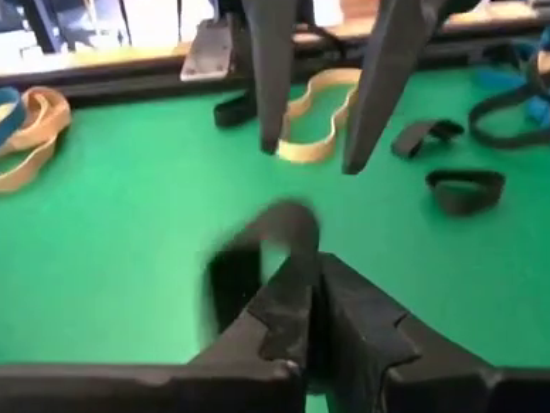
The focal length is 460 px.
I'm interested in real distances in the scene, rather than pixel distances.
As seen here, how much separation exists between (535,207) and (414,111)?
143mm

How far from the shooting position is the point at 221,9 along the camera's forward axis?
0.56 meters

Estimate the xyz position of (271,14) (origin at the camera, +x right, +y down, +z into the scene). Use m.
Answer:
(-0.001, -0.054, 0.127)

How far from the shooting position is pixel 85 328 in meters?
0.27

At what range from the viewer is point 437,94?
0.42 metres

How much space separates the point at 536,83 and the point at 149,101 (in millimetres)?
356

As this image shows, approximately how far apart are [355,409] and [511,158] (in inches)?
12.70

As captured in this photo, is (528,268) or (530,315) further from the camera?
(528,268)

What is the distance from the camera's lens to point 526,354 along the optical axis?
8.96 inches

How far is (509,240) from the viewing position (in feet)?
0.93

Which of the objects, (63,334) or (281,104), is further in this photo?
(63,334)

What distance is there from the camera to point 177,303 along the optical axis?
0.27 m

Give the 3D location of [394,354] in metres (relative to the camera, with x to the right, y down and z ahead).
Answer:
(0.016, 0.019, 0.061)

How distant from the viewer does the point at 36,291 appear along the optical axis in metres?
0.29

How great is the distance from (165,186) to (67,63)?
0.31 m

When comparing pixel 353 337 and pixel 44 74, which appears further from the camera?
pixel 44 74

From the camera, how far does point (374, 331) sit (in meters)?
0.07

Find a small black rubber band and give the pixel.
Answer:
(257, 259)
